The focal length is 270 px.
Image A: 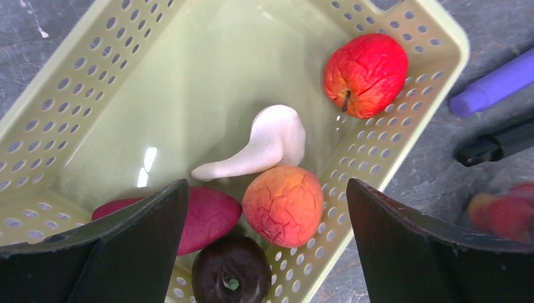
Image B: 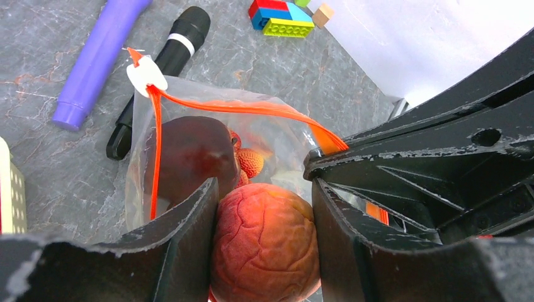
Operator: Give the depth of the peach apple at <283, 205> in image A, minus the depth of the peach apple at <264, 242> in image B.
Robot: 89 millimetres.
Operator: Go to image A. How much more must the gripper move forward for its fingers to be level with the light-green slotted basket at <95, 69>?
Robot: 72 millimetres.
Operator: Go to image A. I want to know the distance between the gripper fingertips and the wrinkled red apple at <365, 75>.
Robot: 116 millimetres.
